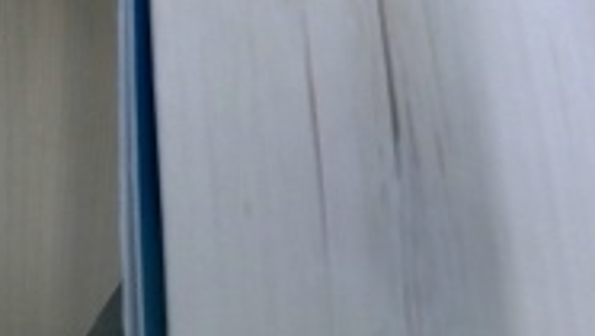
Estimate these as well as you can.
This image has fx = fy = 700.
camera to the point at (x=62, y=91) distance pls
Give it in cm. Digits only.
30.2

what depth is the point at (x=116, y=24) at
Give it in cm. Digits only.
30.9

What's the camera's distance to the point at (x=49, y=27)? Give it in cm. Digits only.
30.8

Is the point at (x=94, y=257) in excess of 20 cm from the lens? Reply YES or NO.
YES

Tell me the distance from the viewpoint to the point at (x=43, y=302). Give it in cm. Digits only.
28.0

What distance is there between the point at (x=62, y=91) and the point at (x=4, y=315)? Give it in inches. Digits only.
3.8

